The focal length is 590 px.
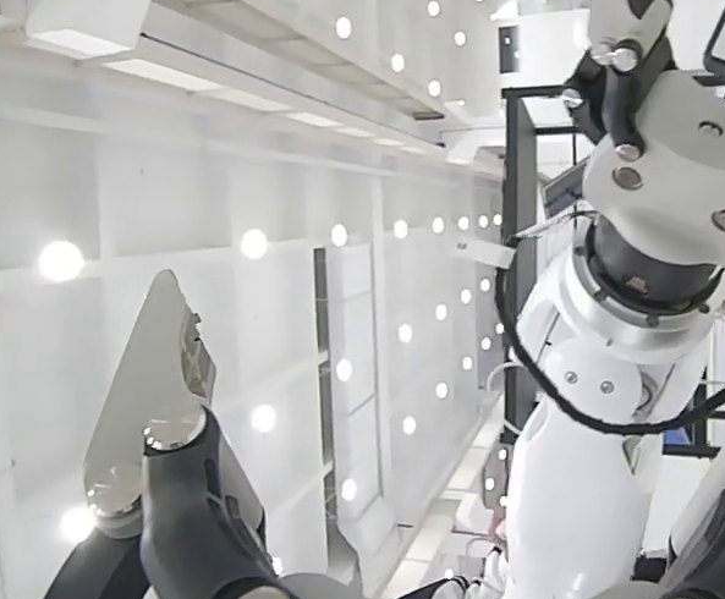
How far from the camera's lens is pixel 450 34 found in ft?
19.77

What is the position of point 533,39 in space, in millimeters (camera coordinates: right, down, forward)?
(1554, -2548, 5357)

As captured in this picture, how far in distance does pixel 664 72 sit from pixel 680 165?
0.04 m

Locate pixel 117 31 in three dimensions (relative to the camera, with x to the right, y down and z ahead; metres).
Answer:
(-1.574, -1.708, 3.910)

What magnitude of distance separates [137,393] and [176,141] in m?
5.11

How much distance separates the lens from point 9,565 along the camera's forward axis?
436.0 cm

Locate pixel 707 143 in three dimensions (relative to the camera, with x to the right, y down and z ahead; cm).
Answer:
(11.4, -5.3, 17.9)

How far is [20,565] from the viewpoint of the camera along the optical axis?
4.40m

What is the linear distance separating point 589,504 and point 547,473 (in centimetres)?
2.7

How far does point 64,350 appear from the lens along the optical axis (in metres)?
4.56

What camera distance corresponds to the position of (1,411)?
4.34m

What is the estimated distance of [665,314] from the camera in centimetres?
24.1

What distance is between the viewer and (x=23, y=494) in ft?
14.54

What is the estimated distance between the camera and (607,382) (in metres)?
0.28

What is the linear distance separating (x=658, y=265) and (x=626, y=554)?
177 millimetres

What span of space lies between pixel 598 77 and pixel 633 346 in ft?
0.43

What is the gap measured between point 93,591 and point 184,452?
0.02m

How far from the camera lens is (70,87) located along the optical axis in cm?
437.3
